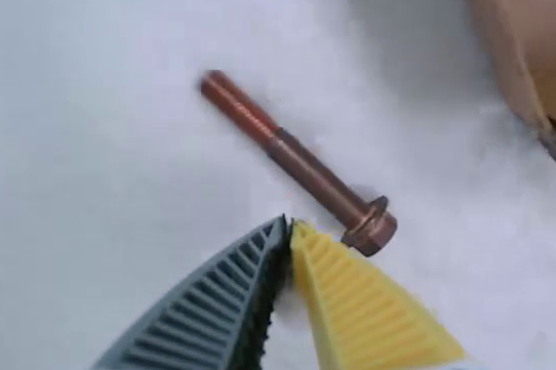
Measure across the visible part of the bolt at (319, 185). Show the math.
Physical span ≈ 7.0 cm
Edge pixels: (206, 99), (390, 239)
Apparent span = √((390 − 206)² + (239 − 99)²) = 231 px
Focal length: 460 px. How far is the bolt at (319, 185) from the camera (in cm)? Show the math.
Distance = focal length × physical span / apparent span = 460 × 7.0 / 231 = 13.9 cm
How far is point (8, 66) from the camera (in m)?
0.142
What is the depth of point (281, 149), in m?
0.139
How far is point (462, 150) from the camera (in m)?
0.140
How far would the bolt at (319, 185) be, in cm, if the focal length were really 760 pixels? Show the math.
Distance = focal length × physical span / apparent span = 760 × 7.0 / 231 = 23.0 cm
